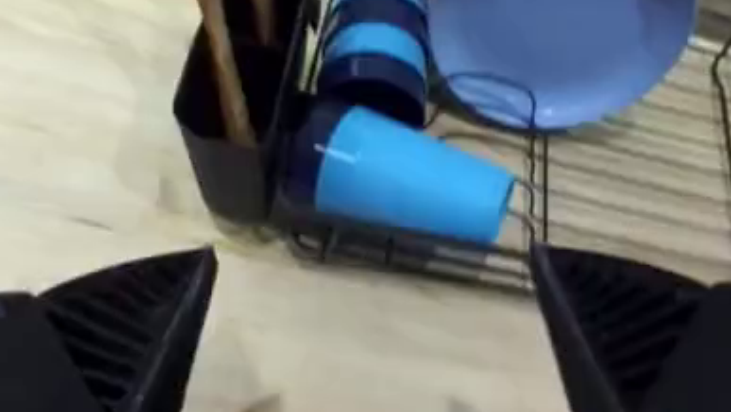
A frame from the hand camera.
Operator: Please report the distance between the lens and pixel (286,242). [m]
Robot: About 0.46 m
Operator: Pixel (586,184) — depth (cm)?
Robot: About 53 cm
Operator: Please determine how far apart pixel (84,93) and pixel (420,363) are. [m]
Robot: About 0.30 m
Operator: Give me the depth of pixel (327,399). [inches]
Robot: About 17 in
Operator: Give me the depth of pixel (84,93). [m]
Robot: About 0.49 m
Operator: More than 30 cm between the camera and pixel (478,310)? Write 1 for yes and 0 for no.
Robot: 1
